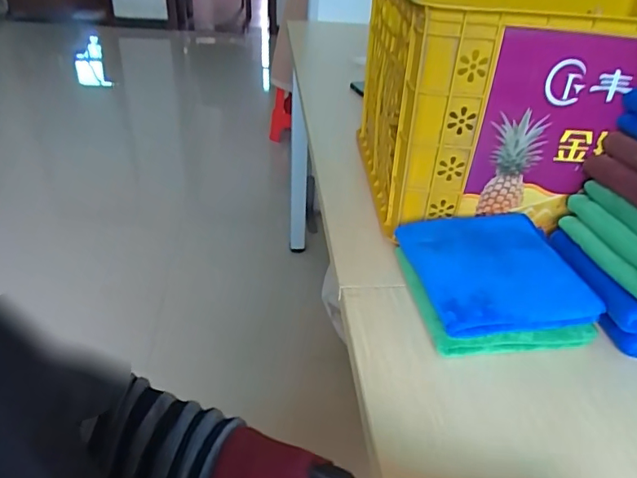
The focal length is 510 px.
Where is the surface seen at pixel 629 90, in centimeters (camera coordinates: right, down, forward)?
(35.6, -17.0, 56.6)

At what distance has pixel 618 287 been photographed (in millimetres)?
514

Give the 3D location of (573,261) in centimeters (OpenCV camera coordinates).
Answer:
(30.1, 2.6, 58.7)

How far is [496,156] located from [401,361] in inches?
10.64

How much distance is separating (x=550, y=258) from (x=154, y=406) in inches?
16.06

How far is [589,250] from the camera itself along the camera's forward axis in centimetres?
56.8

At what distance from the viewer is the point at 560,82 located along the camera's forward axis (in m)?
0.551

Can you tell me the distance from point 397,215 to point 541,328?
241mm

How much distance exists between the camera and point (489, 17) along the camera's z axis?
20.66 inches

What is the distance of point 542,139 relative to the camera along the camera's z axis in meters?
0.588

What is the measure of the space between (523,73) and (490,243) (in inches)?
8.96

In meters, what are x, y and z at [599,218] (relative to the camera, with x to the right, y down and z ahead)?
(0.320, -0.024, 0.566)

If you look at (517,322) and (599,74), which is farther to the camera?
(599,74)

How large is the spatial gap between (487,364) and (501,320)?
0.156 feet

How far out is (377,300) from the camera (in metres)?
0.553

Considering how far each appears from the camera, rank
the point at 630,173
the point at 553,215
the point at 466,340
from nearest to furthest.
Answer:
the point at 466,340, the point at 630,173, the point at 553,215

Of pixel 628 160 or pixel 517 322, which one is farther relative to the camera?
pixel 628 160

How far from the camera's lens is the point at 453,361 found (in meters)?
0.483

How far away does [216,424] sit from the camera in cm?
33.5

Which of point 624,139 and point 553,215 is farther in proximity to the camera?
point 553,215

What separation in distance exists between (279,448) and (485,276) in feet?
0.894

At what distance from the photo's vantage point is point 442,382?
1.517ft

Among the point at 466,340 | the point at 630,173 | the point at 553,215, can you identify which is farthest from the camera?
the point at 553,215
